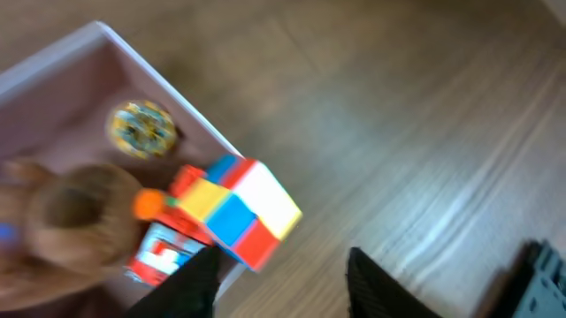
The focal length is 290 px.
Input: Along the approach vector, what's the offset from the TCP to the round speckled disc @ [141, 128] (inches)? A rough figure will do. Leave out the unit.
Output: 6
Input: distance left right from fingers to the round speckled disc @ [141, 128] (inches)? A rough figure will do.
Output: 5 to the left
